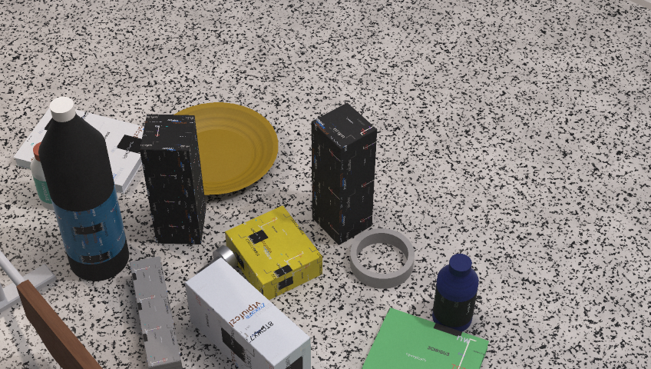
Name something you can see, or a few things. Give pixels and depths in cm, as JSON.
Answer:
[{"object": "box", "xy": [173, 178], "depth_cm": 149.6}]

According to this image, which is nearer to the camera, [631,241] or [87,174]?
[87,174]

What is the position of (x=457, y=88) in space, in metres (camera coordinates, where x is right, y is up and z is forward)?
(0.227, 0.165, 1.837)

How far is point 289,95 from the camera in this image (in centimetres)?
182.3

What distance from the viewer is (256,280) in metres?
1.520

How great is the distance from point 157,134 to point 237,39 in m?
0.492

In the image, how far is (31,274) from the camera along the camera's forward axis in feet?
5.089

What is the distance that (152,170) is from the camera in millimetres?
1485

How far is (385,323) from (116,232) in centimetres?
40.0

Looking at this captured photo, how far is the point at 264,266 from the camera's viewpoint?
1.522 meters

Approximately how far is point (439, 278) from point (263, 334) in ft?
0.825

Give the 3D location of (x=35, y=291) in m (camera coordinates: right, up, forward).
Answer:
(-0.359, -0.133, 1.328)

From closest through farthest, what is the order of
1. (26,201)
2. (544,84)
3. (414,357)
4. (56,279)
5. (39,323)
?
1. (39,323)
2. (414,357)
3. (56,279)
4. (26,201)
5. (544,84)

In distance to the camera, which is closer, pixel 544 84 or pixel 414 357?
pixel 414 357

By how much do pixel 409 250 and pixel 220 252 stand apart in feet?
0.902

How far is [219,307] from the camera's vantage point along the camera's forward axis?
1414mm

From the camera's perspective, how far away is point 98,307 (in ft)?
5.010

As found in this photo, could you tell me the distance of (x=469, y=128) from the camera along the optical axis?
1771 millimetres
